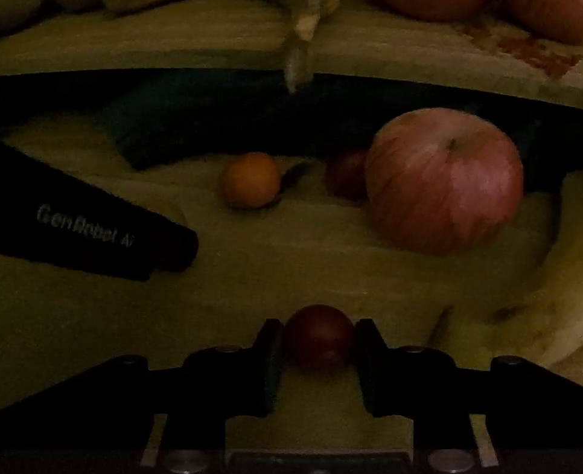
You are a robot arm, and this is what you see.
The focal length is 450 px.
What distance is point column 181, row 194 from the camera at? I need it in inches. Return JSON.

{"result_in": 9.3}

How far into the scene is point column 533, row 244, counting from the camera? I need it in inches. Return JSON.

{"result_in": 7.7}

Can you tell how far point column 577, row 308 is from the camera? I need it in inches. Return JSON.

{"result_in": 5.6}

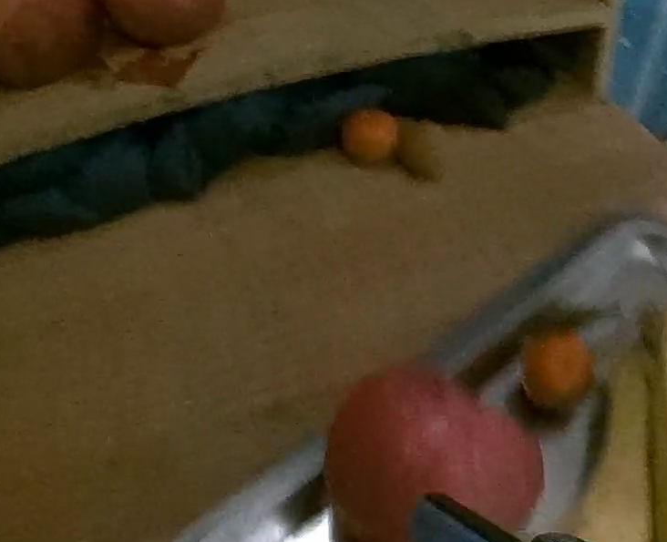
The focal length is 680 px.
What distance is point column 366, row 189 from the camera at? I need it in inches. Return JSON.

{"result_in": 14.3}

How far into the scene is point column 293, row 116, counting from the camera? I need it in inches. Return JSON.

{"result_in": 14.4}

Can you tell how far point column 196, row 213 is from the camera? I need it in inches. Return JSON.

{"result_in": 13.9}

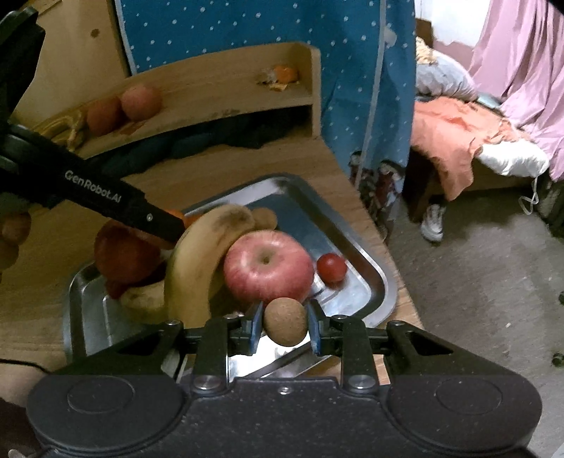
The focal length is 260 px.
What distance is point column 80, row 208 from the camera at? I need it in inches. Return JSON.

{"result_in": 12.8}

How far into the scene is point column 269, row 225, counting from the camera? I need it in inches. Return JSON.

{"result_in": 9.7}

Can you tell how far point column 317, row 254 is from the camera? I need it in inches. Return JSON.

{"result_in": 9.5}

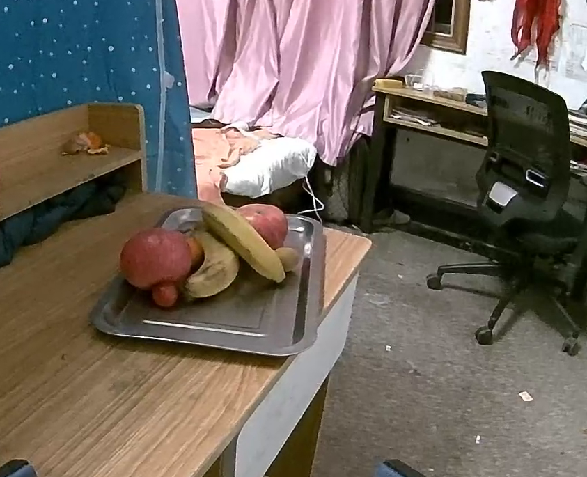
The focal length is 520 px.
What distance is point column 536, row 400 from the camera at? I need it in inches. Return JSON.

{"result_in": 60.5}

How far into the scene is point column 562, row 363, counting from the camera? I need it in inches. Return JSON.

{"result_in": 68.5}

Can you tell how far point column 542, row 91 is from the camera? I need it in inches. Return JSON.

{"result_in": 60.3}

